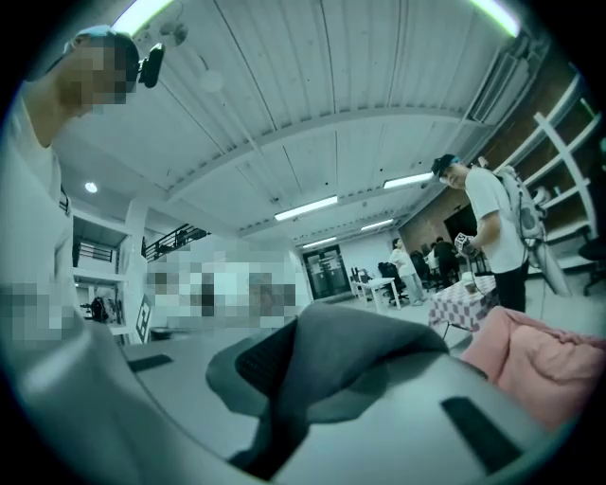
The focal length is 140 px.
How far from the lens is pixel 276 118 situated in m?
1.285

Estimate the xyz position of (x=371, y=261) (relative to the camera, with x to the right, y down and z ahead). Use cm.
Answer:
(243.5, 62.0, 477.9)

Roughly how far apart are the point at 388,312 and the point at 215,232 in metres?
4.357

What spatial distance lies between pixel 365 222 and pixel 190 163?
198.67 inches

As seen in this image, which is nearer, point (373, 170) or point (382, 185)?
point (373, 170)

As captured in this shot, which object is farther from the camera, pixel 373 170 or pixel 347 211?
pixel 347 211

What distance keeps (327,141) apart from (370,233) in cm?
398.0

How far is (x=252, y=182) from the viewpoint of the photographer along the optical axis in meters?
2.193

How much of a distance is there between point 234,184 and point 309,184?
134.0 cm

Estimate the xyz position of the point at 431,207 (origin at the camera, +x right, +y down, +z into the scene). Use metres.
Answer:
(4.061, -1.163, 3.561)

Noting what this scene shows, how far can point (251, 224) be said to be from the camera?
3539 millimetres

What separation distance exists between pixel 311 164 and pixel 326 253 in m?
3.574

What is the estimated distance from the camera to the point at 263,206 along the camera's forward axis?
116.77 inches

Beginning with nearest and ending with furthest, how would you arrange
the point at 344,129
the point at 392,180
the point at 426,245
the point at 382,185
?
the point at 344,129 < the point at 392,180 < the point at 382,185 < the point at 426,245

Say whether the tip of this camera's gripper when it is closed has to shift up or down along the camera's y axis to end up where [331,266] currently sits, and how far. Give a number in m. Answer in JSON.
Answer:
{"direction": "down", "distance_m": 0.758}

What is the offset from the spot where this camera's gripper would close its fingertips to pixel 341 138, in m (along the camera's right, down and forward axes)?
(0.546, -1.551, 1.609)

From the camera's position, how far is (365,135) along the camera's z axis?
5.593 ft

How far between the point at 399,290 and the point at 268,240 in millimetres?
4259

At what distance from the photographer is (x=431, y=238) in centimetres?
380.0

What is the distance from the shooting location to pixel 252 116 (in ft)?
3.869

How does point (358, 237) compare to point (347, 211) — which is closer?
point (347, 211)

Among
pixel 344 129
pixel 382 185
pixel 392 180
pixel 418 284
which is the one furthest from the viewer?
pixel 382 185

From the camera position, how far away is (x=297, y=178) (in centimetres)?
238.1

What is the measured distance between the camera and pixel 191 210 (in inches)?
88.59

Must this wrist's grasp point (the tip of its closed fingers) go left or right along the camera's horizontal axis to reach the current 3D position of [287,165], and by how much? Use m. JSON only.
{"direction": "left", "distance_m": 0.237}

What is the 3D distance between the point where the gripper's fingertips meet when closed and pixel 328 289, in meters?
5.270

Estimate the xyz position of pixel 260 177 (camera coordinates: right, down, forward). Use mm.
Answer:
(-685, -1083, 2135)
